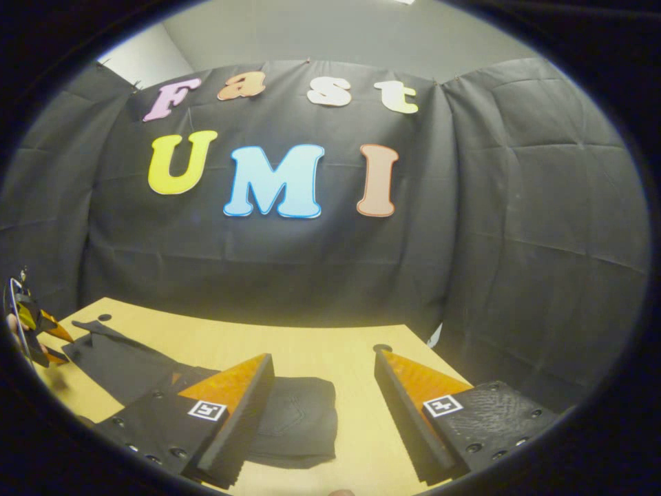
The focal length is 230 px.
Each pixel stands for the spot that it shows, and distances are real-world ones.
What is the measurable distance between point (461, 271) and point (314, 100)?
1.064 m

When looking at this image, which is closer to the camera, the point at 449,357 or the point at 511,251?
the point at 511,251

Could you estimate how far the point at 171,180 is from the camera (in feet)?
2.545

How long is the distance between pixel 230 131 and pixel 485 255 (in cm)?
117.0

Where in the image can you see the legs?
(116, 358)

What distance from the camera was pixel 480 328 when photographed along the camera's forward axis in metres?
0.662

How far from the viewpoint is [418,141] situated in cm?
92.7

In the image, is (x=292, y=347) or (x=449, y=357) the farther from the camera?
(x=449, y=357)

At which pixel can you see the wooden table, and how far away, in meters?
(295,344), 0.597 meters

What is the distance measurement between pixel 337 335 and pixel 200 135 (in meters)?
1.088

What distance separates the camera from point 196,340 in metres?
0.531

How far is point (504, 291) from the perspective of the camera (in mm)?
606

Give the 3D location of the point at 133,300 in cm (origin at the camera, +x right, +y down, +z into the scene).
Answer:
(-97.6, 26.7, 78.1)

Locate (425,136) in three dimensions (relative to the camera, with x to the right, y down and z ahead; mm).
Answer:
(466, -626, 917)

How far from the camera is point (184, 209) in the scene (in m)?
0.786

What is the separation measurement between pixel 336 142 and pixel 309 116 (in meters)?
0.194

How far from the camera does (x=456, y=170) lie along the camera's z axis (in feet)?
2.935

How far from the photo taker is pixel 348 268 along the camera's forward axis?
2.913 feet
